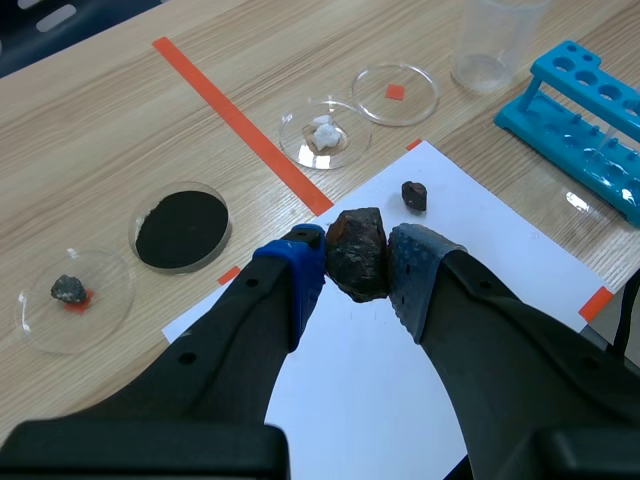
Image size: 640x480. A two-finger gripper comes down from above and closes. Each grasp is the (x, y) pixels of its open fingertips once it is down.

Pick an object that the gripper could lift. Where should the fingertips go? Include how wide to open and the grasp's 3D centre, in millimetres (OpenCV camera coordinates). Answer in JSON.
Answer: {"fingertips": [[380, 203], [446, 195]], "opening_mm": 60, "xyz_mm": [81, -43, 353]}

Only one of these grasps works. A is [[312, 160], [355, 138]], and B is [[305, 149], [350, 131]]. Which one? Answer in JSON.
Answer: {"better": "B", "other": "slips"}

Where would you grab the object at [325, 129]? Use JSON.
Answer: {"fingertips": [[302, 135], [350, 134]]}

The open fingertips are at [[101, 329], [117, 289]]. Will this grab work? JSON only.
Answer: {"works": false, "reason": "misses"}

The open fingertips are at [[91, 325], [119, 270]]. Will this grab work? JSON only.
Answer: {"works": false, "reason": "misses"}

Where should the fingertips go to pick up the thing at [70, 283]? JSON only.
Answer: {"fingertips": [[55, 315], [93, 273]]}

